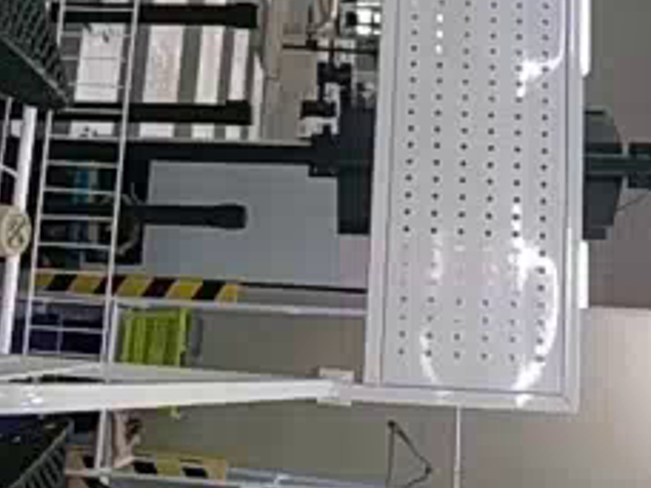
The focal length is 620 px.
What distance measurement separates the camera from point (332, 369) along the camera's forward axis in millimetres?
2162

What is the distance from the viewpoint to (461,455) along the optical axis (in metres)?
2.090

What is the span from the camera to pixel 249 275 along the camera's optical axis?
89.26 inches

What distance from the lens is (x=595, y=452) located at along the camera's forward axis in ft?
6.787

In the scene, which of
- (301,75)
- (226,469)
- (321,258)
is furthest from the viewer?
(301,75)

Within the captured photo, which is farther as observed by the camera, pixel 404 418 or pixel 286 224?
pixel 286 224

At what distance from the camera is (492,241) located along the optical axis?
0.569 m

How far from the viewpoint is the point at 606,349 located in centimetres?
212.0

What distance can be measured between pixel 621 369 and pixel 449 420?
61.2 cm

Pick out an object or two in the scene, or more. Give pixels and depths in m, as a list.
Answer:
- cream cap (1, 229): 0.348 m
- side rail (72, 392): 0.346 m

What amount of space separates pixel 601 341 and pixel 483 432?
1.672 ft

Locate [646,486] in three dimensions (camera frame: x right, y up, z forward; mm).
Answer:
(1067, -808, 2044)

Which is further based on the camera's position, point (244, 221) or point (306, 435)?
point (306, 435)

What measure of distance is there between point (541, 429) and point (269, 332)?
986mm

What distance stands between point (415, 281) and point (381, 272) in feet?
0.105

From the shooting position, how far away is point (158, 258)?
2.309 metres

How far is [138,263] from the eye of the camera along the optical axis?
2.283m

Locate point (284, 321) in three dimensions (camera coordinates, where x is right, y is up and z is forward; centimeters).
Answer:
(-14.9, -27.6, 220.7)
